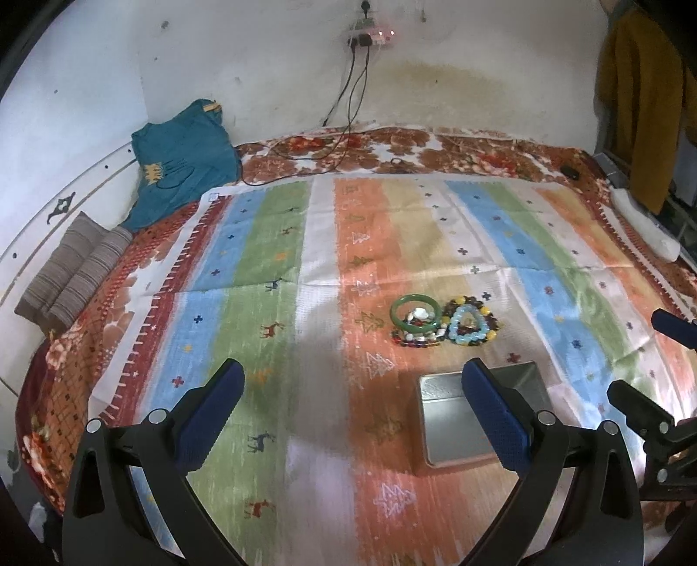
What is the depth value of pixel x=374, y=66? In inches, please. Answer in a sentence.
It's 28.5 in away.
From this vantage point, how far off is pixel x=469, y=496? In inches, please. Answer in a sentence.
It's roughly 7.5 in from the lens.
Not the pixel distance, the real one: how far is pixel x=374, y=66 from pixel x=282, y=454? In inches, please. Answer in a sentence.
That's roughly 43.3 in.
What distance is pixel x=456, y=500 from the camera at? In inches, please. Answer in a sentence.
The depth is 7.5 in.
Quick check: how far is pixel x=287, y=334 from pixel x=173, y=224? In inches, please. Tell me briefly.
Around 20.7 in.
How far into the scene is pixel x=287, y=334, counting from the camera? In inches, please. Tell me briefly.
Depth: 14.0 in.
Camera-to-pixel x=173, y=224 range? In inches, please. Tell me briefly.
23.6 in or so.
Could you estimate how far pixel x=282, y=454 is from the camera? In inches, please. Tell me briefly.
9.3 in from the camera.
